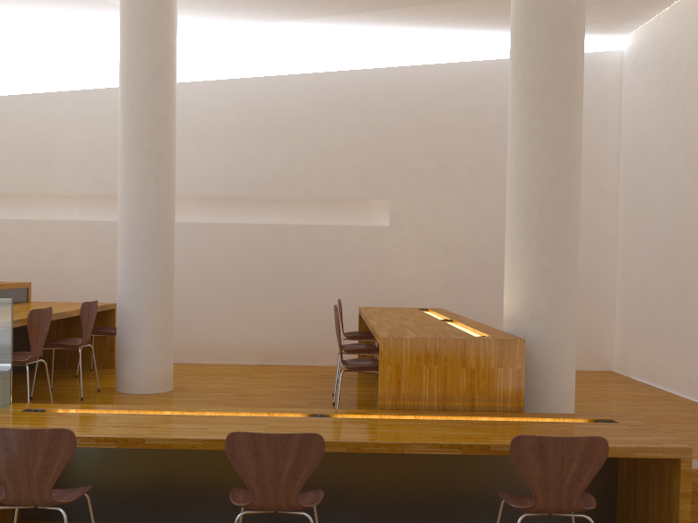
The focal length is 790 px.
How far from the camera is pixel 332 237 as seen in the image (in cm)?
778

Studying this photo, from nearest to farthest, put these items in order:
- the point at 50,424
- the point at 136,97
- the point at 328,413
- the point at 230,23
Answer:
the point at 50,424
the point at 328,413
the point at 136,97
the point at 230,23

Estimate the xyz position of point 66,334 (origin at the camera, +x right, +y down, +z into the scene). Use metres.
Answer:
(-2.59, 0.67, 7.20)

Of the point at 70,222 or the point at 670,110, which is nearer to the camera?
the point at 670,110

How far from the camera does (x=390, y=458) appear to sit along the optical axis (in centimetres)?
407

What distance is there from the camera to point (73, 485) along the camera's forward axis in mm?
4035

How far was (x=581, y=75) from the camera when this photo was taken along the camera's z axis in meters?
4.67

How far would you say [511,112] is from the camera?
4.76 m

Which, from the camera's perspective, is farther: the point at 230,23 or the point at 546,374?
the point at 230,23

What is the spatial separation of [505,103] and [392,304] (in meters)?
2.25

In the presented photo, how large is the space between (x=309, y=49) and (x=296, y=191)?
1414 millimetres

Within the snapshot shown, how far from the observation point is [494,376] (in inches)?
163

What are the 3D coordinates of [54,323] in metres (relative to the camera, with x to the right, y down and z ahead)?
(-2.70, 0.57, 7.20)

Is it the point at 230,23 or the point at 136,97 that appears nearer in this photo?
the point at 136,97

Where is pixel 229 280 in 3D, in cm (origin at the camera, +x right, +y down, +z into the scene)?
(-117, 19, 776)

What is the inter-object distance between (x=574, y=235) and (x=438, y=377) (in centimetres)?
124

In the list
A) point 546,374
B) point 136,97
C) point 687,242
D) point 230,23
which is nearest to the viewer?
point 546,374

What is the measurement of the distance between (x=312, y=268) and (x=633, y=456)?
474cm

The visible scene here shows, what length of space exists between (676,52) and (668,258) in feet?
5.52

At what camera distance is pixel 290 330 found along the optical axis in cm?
777

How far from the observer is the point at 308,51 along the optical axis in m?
7.91

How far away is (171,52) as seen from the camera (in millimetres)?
5989

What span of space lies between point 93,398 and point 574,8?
13.3ft
